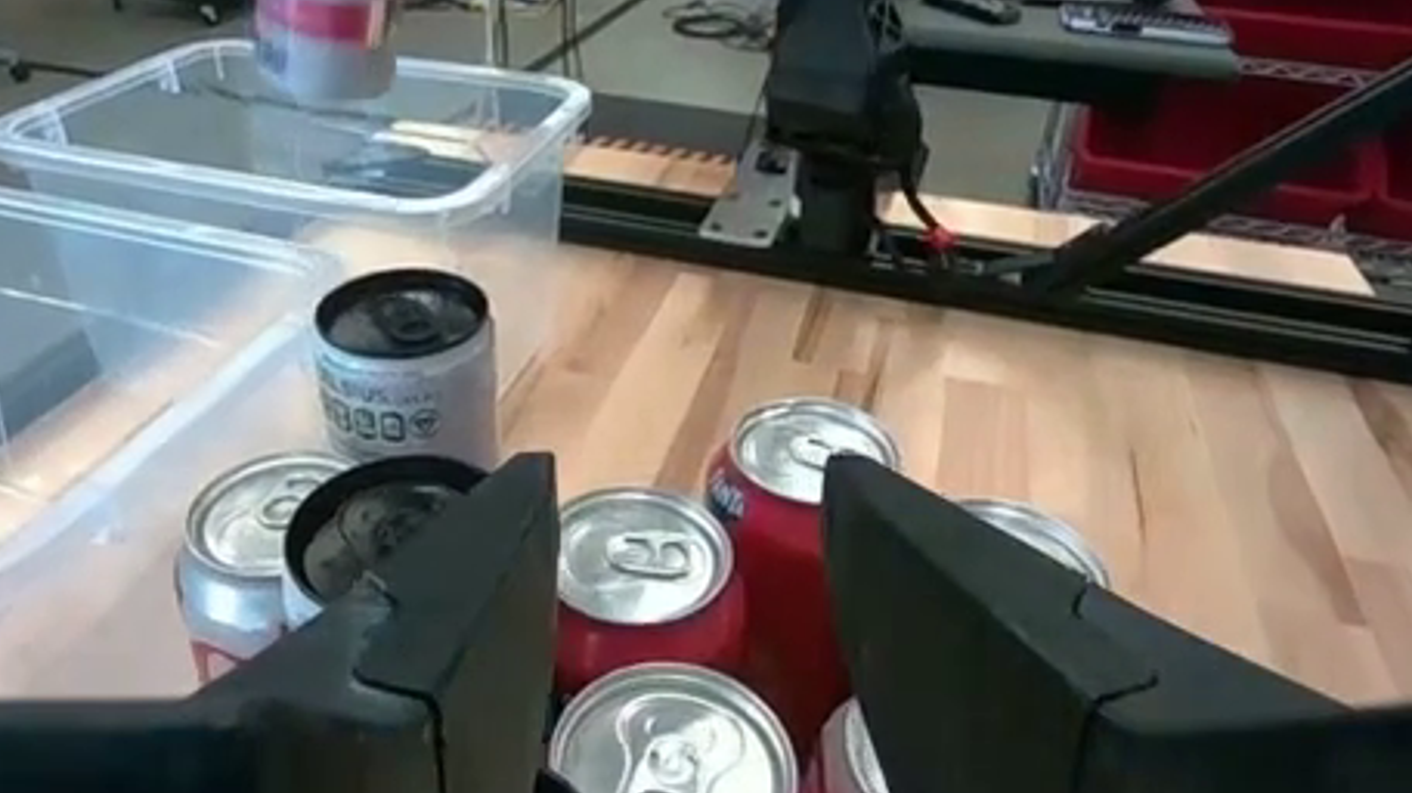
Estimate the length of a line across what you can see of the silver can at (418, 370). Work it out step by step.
Actual span ≈ 5.3 cm
Edge pixels: (317, 370), (493, 370)
Span in pixels = 493 − 317 = 176 px
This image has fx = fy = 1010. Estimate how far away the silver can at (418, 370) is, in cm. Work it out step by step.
Distance = focal length × actual span ÷ span in pixels = 1010 × 5.3 ÷ 176 = 30.4 cm
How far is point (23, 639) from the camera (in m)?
0.278
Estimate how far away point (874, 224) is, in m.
0.669
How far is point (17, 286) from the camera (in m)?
0.411
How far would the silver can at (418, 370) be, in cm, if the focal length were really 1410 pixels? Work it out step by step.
Distance = focal length × actual span ÷ span in pixels = 1410 × 5.3 ÷ 176 = 42.5 cm
